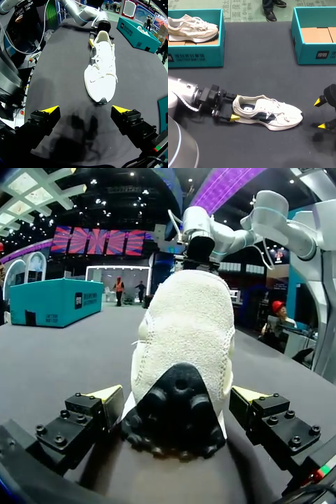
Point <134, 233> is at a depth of 498 cm.
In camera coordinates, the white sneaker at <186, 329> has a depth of 8 cm.
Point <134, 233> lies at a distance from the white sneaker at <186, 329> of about 664 cm.
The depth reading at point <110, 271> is 544 cm.
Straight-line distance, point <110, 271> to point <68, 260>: 197 cm.
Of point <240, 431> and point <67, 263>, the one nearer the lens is point <240, 431>.
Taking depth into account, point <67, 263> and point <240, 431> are 670 cm apart.
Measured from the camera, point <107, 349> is 26 cm away.
